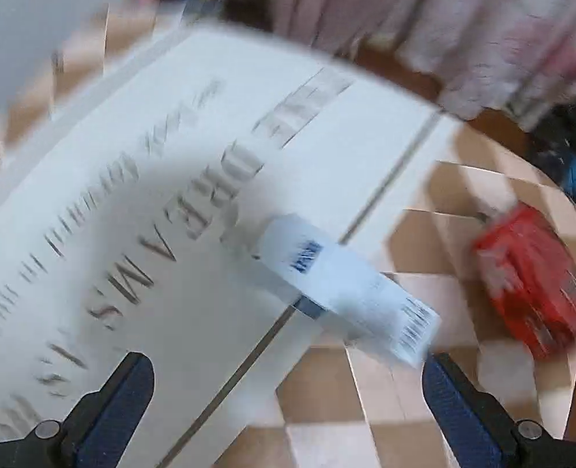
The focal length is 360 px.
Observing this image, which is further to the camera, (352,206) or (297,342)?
(352,206)

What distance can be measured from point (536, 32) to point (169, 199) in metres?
0.832

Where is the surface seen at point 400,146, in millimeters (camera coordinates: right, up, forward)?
(89, 70, 265)

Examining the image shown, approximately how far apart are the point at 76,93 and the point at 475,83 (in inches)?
34.11

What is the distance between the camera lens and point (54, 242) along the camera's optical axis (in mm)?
198

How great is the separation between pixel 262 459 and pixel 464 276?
183 millimetres

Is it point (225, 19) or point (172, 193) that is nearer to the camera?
point (172, 193)

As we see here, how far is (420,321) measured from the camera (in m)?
0.180

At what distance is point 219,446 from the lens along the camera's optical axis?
17.0 centimetres

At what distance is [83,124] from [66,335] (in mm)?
159

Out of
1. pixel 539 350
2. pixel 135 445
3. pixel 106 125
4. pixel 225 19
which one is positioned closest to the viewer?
pixel 135 445

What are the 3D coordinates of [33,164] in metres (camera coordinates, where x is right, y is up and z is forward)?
(-0.194, 0.056, 0.215)

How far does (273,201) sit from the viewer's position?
0.230m

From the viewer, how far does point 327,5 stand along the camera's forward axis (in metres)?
0.646

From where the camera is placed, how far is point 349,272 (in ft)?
0.614

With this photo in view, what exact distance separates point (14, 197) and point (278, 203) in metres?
0.198

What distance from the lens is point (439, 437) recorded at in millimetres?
187

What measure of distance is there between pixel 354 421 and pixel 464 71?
0.902 m

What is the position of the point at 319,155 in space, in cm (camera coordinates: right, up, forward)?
(2.2, 5.6, 24.9)

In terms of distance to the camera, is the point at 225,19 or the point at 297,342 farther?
the point at 225,19

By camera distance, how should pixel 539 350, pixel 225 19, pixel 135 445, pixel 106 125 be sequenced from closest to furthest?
pixel 135 445, pixel 539 350, pixel 106 125, pixel 225 19

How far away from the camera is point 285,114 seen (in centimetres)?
25.9

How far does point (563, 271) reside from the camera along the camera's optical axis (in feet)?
0.602
